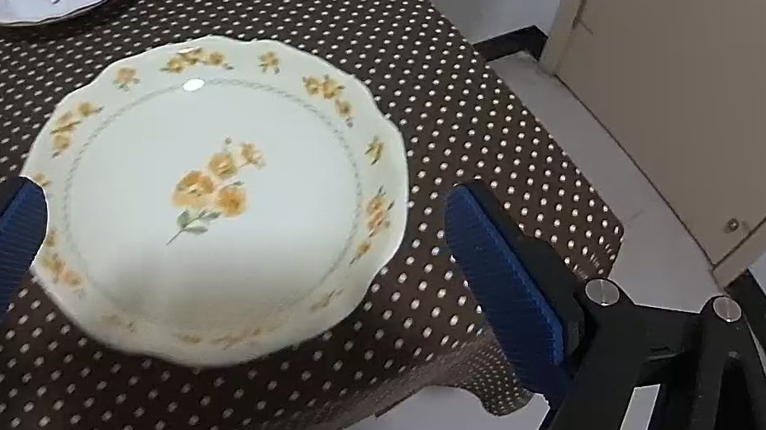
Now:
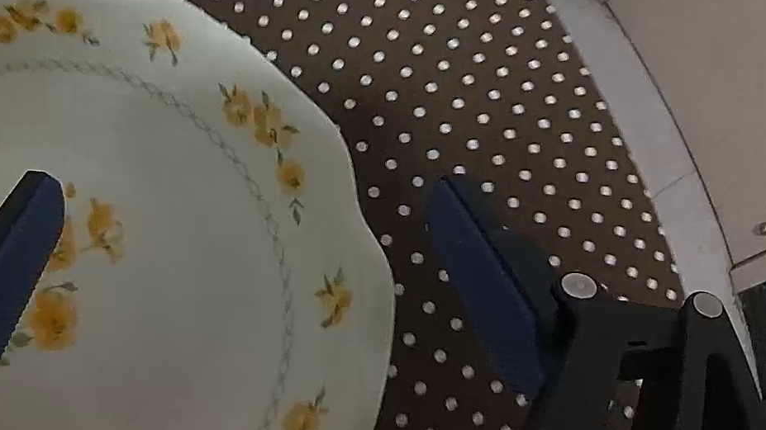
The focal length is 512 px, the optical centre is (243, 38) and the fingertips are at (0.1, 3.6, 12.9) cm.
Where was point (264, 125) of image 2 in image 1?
[327, 89]
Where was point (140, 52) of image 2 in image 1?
[256, 70]
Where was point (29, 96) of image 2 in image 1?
[193, 100]
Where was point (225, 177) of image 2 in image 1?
[311, 119]
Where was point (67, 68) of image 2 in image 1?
[215, 83]
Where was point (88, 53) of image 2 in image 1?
[227, 74]
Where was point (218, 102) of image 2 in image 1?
[302, 85]
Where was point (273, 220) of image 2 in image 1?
[338, 131]
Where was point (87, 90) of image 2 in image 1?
[227, 93]
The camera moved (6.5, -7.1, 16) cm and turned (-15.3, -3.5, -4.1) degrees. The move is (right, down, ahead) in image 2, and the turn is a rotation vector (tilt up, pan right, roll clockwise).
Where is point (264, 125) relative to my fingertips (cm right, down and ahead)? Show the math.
Same point in image 1: (327, 89)
Lens distortion: small
With the camera's turn undone = (327, 89) rotated by (15.3, 3.5, 4.1) degrees = (361, -42)
Parallax in y = -42 − 125 = -167 px
Pixels from centre = -42 − 38 = -80 px
Depth = (focal length × move down − pixels from centre × move ahead) / parallax = (512 × (-7.1) − (-80) × 16) / (-167) = (-3635.2 − (-1280)) / (-167) = -2355.2 / (-167) = 14.1 cm
Right of the camera = (x − centre x) × depth / focal length = (264 − 243) × 14.1 / 512 = 0.6 cm
Down from the camera = (y − centre y) × depth / focal length = (125 − 38) × 14.1 / 512 = 2.4 cm
From the fingertips = (right, down, depth) − fingertips = (0.6, 2.4, 14.1) − (0.1, 3.6, 12.9) = (0.5, -1.2, 1.2) cm
Between the fingers? maybe
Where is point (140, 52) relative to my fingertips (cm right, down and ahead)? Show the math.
Same point in image 1: (256, 70)
Lens distortion: small
With the camera's turn undone = (256, 70) rotated by (15.3, 3.5, 4.1) degrees = (291, -66)
Parallax in x = 291 − 140 = 151 px
Pixels from centre = 291 − 243 = 48 px
Depth = (focal length × move right − pixels from centre × move ahead) / parallax = (512 × 6.5 − 48 × 16) / 151 = (3328 − 768) / 151 = 2560 / 151 = 17.0 cm
Right of the camera = (x − centre x) × depth / focal length = (140 − 243) × 17.0 / 512 = -3.4 cm
Down from the camera = (y − centre y) × depth / focal length = (52 − 38) × 17.0 / 512 = 0.5 cm
From the fingertips = (right, down, depth) − fingertips = (-3.4, 0.5, 17.0) − (0.1, 3.6, 12.9) = (-3.5, -3.1, 4.1) cm
Between the fingers? no
